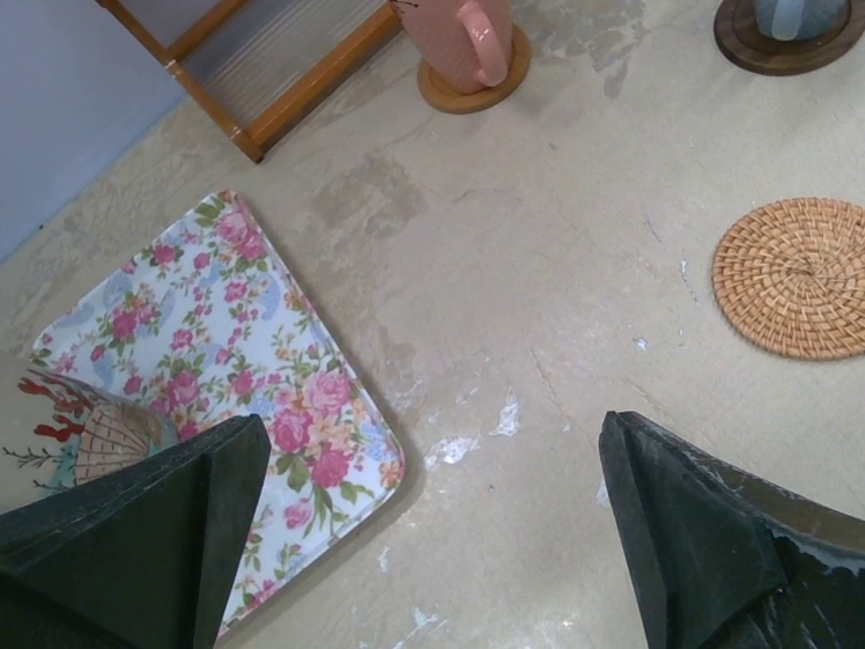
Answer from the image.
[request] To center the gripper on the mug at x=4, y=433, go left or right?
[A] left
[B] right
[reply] A
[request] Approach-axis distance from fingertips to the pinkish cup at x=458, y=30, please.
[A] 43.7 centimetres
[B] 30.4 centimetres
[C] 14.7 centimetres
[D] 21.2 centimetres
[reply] B
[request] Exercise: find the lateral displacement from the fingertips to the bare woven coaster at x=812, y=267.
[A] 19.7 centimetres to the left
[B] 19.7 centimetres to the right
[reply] B
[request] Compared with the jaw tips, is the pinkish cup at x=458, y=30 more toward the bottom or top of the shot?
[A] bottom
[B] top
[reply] B
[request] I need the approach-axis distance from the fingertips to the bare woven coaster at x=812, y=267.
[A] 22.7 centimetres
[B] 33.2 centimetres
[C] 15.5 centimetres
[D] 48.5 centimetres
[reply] C
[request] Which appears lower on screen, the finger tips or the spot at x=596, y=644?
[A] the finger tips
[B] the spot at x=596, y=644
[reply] B
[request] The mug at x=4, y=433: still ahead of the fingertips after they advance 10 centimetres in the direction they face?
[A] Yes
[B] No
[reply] B
